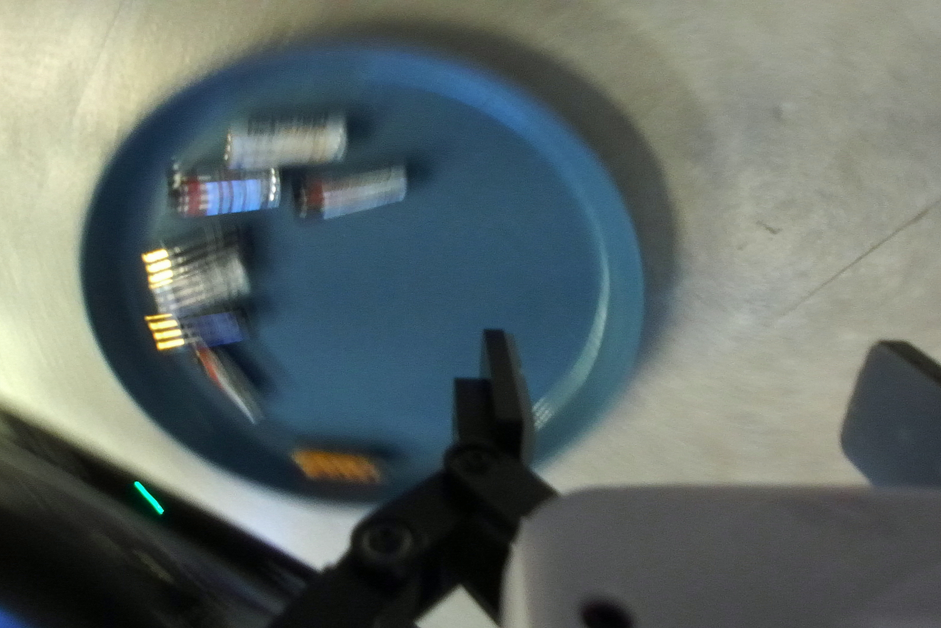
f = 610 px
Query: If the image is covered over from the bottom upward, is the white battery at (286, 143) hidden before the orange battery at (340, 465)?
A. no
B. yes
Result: A
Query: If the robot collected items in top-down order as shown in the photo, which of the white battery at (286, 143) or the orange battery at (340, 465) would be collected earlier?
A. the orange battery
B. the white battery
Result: B
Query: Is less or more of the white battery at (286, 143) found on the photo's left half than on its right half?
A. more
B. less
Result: A
